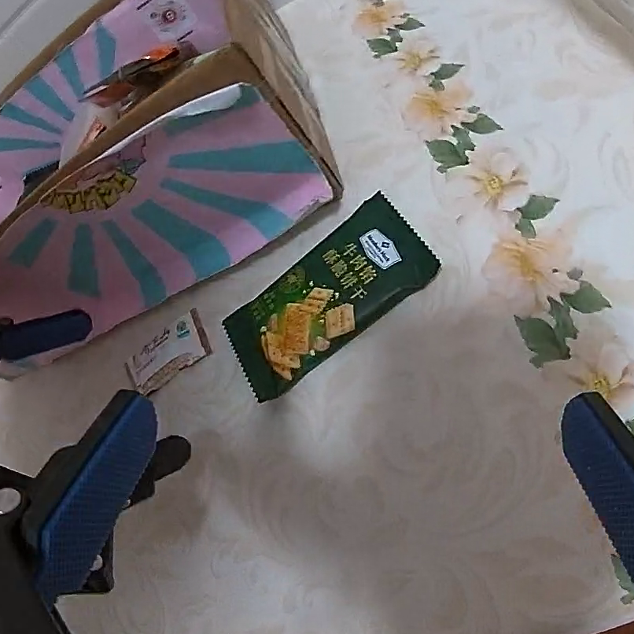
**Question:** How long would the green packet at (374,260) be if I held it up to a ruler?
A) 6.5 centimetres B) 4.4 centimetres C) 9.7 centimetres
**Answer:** C

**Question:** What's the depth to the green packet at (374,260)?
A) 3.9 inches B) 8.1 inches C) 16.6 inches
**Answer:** B

